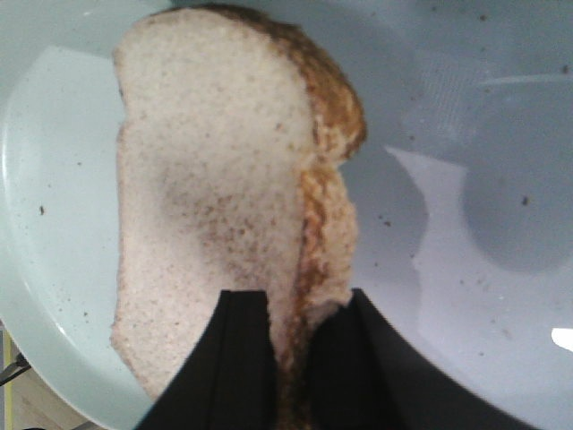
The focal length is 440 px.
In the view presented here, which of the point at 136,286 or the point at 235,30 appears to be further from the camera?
the point at 136,286

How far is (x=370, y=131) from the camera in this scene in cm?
12.5

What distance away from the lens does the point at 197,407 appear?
7.1cm

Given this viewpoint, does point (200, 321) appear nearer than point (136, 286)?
Yes

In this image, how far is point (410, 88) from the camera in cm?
11.8

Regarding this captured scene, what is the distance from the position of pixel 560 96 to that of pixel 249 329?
88 mm

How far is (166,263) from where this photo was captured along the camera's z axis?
13.9 centimetres

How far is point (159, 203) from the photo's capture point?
0.137 meters

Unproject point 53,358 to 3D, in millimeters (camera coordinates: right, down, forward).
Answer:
(-110, 71, 205)

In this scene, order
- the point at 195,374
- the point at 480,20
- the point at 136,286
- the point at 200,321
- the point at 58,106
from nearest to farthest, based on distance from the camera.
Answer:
1. the point at 195,374
2. the point at 480,20
3. the point at 200,321
4. the point at 136,286
5. the point at 58,106

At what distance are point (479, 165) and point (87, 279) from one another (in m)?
0.160

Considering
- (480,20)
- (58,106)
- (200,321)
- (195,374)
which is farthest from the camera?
(58,106)

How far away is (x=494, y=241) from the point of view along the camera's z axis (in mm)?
115

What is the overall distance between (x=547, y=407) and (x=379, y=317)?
0.062 metres

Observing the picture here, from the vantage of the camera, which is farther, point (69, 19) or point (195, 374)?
point (69, 19)

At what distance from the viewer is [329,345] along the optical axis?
0.293ft

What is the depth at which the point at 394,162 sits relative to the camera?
0.124m

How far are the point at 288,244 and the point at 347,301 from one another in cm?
1.8

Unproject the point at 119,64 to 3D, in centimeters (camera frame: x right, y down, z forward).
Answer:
(-5.2, -4.3, 13.5)

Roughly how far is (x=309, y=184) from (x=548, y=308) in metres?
0.073

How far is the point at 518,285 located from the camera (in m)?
0.115

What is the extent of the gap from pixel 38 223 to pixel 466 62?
0.185 meters

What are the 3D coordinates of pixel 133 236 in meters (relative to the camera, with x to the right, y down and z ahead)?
(-0.053, 0.011, 0.150)
